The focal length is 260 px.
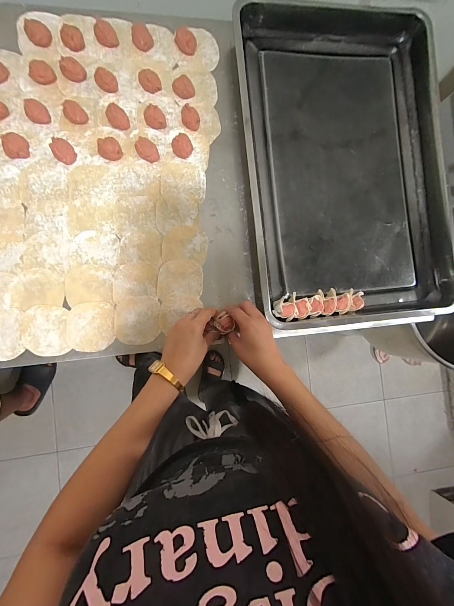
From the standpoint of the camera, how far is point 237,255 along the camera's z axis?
490 millimetres

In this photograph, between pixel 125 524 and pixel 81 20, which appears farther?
pixel 81 20

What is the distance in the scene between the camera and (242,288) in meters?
0.48

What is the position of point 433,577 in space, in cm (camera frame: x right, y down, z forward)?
(12.4, 16.5, 15.4)

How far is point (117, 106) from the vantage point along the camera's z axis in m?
0.45

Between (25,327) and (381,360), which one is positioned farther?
(381,360)

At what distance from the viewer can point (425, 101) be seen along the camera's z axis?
21.72 inches

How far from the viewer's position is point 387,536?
0.17m

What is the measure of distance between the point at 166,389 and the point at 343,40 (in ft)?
2.46

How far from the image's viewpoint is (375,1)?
531 mm

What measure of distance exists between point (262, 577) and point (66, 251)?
473mm

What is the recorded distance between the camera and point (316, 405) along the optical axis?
365mm

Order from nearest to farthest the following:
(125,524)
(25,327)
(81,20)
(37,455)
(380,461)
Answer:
(125,524), (25,327), (81,20), (37,455), (380,461)

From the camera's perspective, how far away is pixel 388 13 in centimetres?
53.9

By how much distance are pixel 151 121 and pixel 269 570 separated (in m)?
0.59

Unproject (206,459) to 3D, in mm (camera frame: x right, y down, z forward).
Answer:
(-23, 179, 295)

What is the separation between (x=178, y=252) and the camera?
467 millimetres

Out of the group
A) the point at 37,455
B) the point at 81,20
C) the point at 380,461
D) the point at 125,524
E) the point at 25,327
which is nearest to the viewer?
the point at 125,524

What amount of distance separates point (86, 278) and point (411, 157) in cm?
67.3

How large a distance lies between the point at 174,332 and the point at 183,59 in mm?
496

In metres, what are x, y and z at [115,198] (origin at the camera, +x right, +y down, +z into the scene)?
(-0.190, -0.177, 0.457)

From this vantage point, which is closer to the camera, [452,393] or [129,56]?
[129,56]

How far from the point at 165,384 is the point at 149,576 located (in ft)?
0.75
